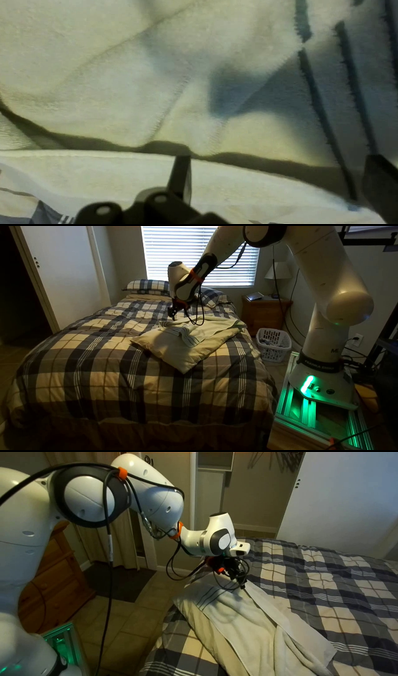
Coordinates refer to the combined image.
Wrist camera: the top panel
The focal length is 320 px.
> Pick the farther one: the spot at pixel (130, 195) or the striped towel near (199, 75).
The spot at pixel (130, 195)
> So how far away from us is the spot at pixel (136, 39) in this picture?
Approx. 23 cm
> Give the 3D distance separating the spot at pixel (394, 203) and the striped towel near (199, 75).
Approx. 14 cm
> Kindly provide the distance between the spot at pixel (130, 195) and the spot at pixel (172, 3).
Approx. 21 cm
